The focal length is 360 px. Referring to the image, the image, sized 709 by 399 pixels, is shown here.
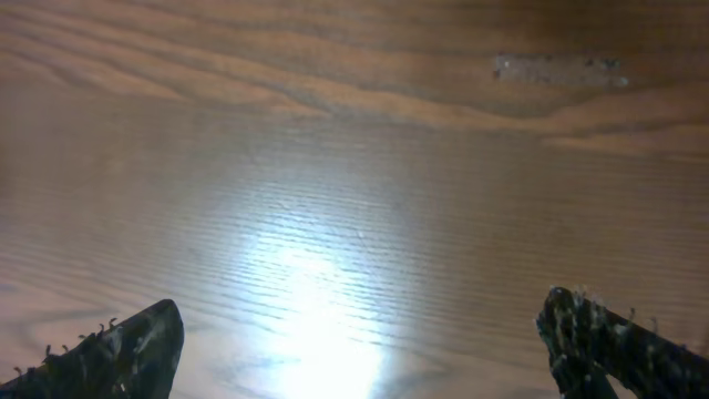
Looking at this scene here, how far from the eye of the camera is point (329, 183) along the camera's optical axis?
255 mm

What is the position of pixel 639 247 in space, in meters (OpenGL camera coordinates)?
(0.194, -0.033, -0.239)

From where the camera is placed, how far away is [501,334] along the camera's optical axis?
0.264 meters

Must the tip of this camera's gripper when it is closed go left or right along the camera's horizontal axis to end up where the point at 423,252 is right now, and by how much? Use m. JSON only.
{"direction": "right", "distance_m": 0.052}

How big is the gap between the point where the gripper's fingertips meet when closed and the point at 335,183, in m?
0.167

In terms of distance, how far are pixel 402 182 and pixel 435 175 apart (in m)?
0.023

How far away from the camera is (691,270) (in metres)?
0.238

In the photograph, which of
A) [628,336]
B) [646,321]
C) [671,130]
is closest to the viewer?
[628,336]

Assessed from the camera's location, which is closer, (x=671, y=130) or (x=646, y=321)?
(x=671, y=130)

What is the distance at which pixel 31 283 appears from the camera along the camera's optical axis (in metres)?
0.307

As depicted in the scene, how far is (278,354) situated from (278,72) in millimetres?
218

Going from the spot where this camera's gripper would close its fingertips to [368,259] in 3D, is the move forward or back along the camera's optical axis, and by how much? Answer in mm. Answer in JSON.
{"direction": "forward", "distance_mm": 170}

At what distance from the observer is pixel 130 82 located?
257 millimetres

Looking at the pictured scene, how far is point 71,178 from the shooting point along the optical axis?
0.280 m

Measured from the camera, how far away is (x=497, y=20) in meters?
0.220

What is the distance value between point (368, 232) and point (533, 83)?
145 millimetres

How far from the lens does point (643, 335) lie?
6.7 cm

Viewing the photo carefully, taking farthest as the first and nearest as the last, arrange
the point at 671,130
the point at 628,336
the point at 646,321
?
the point at 646,321, the point at 671,130, the point at 628,336

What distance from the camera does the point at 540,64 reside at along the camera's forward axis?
0.731 ft

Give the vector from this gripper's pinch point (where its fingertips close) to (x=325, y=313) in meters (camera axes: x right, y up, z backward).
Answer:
(-0.020, -0.054, -0.184)

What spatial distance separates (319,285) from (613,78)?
239mm

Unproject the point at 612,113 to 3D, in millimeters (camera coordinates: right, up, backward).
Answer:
(164, 53, -224)

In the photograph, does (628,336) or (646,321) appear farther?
(646,321)

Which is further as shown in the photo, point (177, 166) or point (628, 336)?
point (177, 166)

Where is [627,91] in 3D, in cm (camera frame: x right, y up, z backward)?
(17.1, 6.6, -22.0)

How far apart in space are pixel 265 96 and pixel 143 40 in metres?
0.095

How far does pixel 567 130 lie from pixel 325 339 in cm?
22.9
